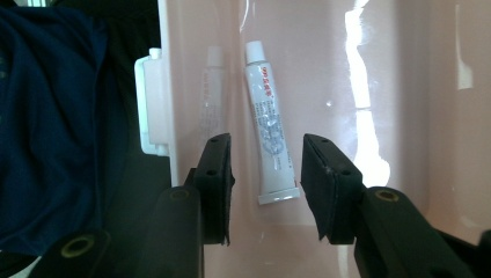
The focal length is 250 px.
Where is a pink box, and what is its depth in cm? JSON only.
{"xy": [407, 87], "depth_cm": 19.0}
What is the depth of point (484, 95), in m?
0.18
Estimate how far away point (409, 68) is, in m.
0.19
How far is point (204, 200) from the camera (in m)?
0.07
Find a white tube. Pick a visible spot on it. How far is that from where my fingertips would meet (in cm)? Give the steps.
Where the fingertips would meet: pixel (265, 153), depth ≈ 11.2 cm
White tube: pixel (269, 130), depth ≈ 19.6 cm
Ahead = object depth − fingertip depth = 19.6 − 11.2 = 8.4 cm
Right of the fingertips ≈ 1.0 cm
Down from the fingertips ≈ -1.3 cm
Distance = √(ahead² + right² + down²) = √(8.4² + 1.0² + (-1.3)²) = 8.6 cm
